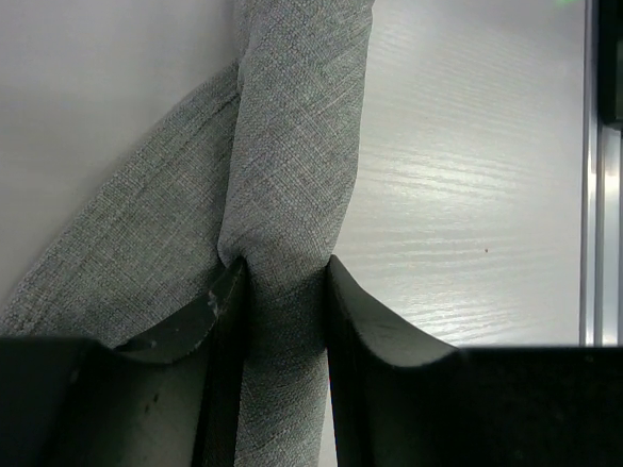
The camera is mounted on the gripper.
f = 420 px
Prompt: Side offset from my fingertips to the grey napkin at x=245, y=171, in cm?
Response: left 1.2 cm

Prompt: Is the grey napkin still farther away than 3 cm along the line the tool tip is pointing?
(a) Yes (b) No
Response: b

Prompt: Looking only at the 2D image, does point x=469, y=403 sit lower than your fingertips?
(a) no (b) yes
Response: b

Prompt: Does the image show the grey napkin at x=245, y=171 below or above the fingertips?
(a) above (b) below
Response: a

